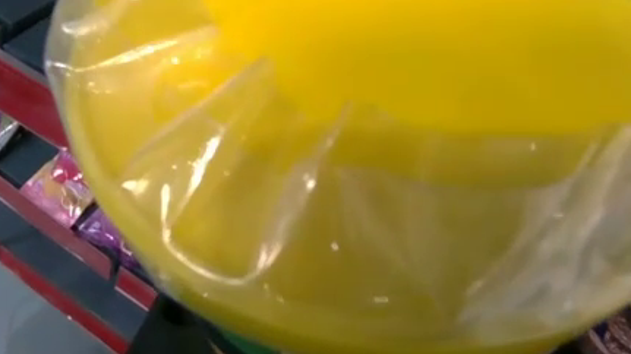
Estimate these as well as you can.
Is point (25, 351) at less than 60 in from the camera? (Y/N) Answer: Y.
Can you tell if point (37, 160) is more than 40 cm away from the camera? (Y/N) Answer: Y.
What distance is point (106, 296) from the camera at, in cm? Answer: About 103.0 cm.
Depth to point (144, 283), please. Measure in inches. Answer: About 26.7 in.
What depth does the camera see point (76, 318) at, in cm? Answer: About 103.1 cm.
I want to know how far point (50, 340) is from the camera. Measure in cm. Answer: About 105.4 cm.
